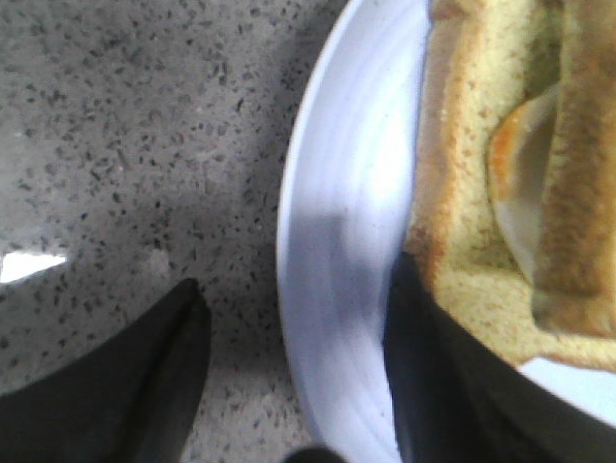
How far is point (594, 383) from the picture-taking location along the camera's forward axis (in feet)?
0.64

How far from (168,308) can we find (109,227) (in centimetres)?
5.0

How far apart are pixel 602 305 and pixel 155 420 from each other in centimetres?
9.0

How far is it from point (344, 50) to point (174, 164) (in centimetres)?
5.7

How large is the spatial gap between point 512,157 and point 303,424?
10.3cm

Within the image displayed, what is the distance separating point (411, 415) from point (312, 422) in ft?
0.13

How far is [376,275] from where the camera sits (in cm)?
16.1

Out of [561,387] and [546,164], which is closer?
[546,164]

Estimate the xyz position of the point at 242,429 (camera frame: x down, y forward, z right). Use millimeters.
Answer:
(60, 158, -20)

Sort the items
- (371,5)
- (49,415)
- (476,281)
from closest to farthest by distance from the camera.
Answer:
(49,415) → (371,5) → (476,281)

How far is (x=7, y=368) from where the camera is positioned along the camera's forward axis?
5.39 inches

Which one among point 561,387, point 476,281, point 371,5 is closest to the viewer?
point 371,5

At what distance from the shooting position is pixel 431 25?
0.15 m

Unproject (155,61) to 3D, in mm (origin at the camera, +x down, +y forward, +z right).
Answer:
(-48, 141, -43)

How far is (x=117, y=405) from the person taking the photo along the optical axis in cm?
7.2

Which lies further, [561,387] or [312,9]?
[561,387]

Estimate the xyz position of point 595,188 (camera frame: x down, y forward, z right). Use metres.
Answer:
(-0.009, 0.112, 0.063)

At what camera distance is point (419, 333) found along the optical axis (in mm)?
101

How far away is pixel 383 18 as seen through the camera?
135 millimetres

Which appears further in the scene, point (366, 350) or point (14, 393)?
point (366, 350)

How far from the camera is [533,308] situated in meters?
0.12

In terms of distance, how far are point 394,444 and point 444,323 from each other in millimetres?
82

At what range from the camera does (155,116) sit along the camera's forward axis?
0.14 meters
